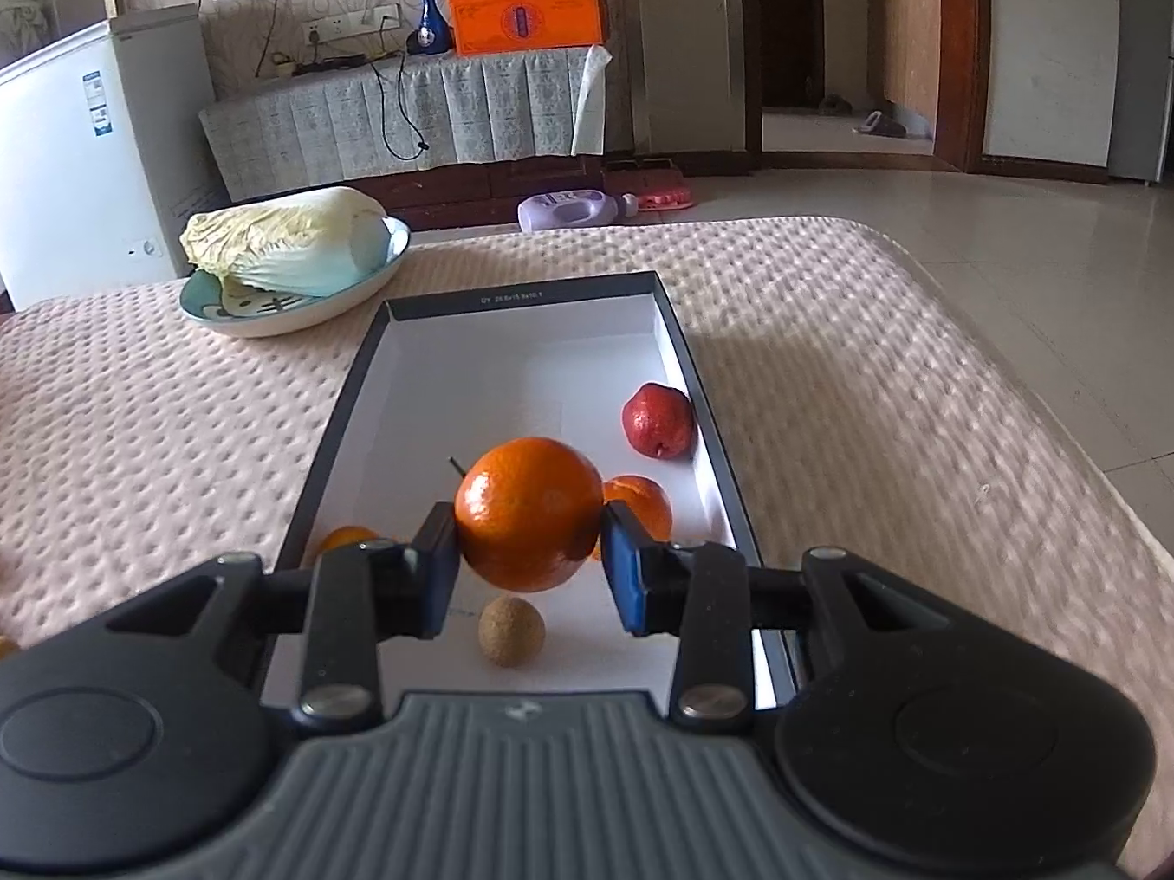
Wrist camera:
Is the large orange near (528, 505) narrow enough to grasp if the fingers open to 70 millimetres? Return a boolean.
True
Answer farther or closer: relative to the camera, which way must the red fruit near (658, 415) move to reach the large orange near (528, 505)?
Closer.
